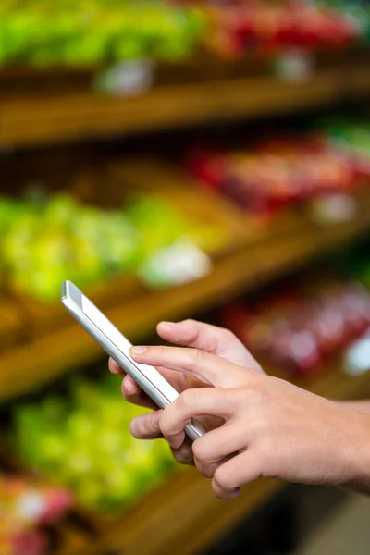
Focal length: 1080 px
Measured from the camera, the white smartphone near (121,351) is 760 millimetres away.
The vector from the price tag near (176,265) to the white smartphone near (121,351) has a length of 816 millimetres.
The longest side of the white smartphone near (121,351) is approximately 144 millimetres.
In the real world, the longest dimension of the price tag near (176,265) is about 105 millimetres.
